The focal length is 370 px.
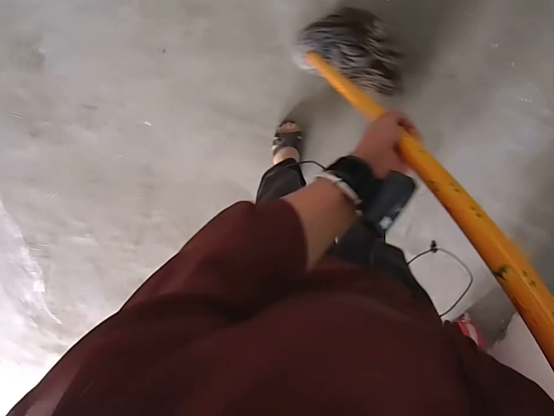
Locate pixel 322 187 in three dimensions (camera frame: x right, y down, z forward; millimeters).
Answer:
(47, -22, 376)

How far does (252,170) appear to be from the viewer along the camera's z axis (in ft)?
4.079

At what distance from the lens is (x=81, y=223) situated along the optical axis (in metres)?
1.331

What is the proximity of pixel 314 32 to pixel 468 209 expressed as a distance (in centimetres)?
89.1

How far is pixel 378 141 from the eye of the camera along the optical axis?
16.42 inches

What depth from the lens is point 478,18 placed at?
1.048m

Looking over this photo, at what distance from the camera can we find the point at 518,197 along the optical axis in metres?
1.199

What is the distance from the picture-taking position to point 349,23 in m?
0.996

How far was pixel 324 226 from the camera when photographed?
1.187ft

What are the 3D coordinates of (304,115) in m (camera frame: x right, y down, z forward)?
(0.093, -0.321, 1.239)

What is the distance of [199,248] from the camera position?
0.330 metres

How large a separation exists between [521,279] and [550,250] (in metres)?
1.535

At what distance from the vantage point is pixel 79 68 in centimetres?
112.9

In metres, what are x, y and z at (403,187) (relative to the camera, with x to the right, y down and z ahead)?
(0.133, -0.023, 0.367)
